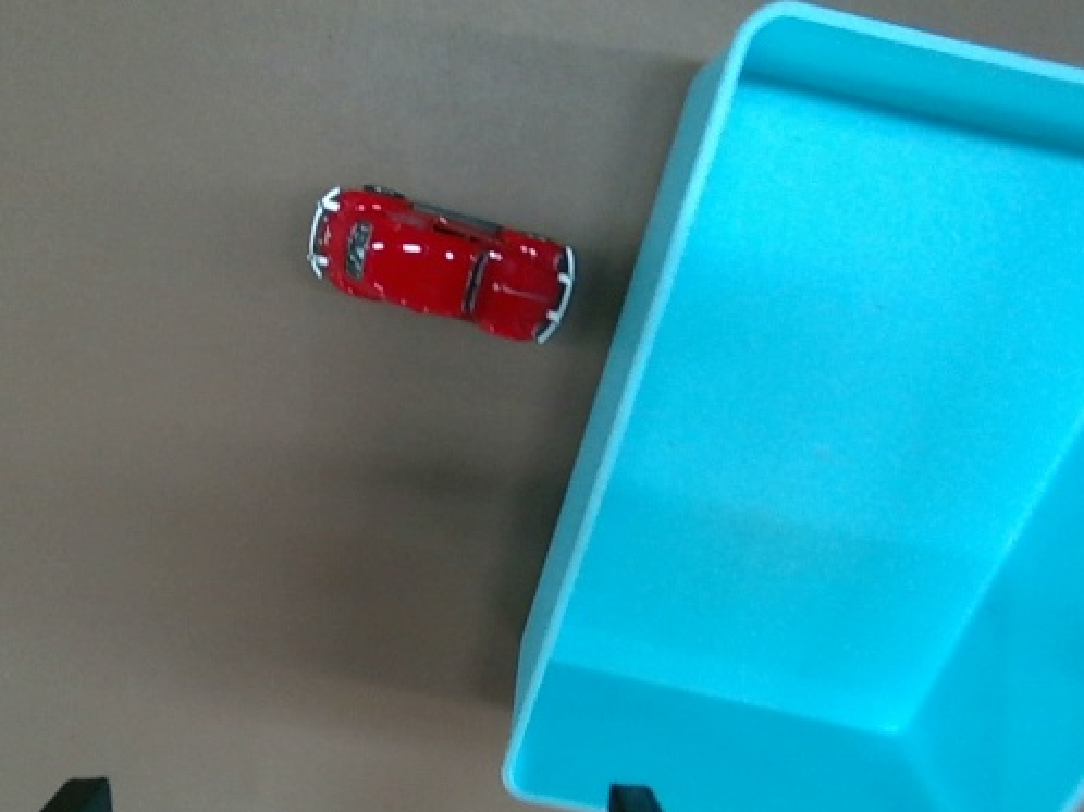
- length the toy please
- About 118 millimeters
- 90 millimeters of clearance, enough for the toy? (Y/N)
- Y
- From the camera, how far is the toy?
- About 351 millimeters
